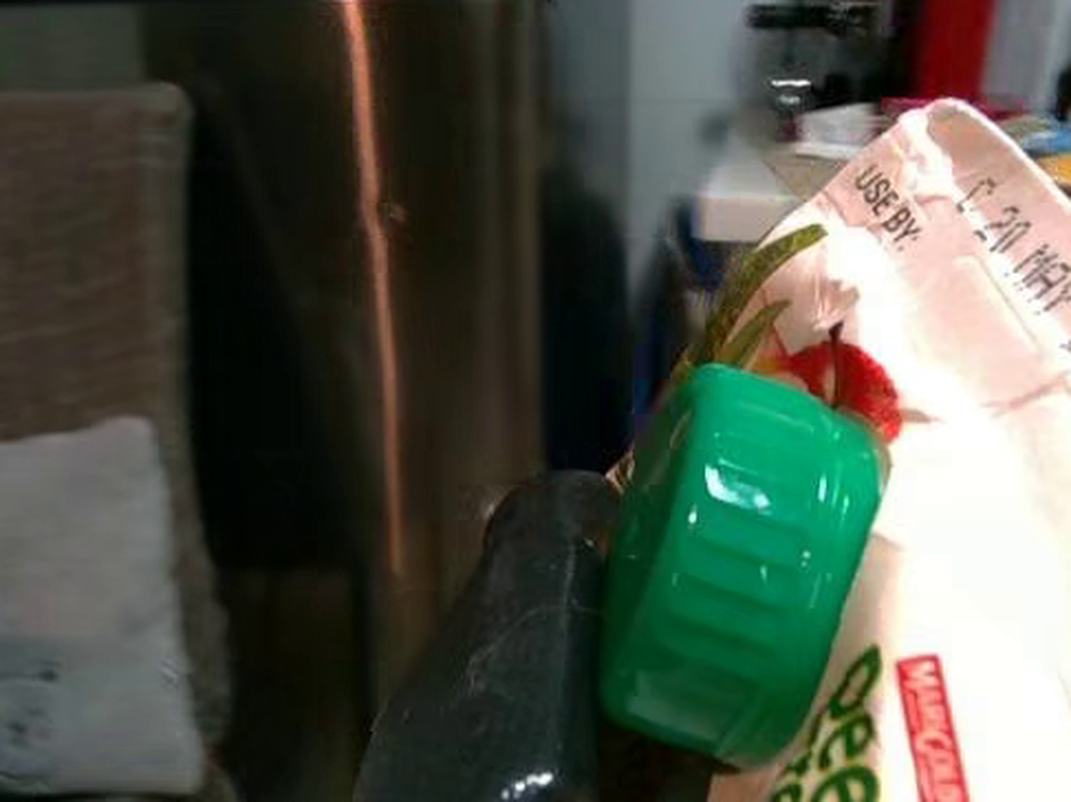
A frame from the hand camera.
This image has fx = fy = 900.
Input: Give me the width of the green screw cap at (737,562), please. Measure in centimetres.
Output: 1.8 centimetres
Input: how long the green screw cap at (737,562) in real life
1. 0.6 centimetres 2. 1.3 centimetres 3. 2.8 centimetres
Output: 3
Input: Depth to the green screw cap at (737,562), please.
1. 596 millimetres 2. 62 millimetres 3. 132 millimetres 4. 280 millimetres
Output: 2
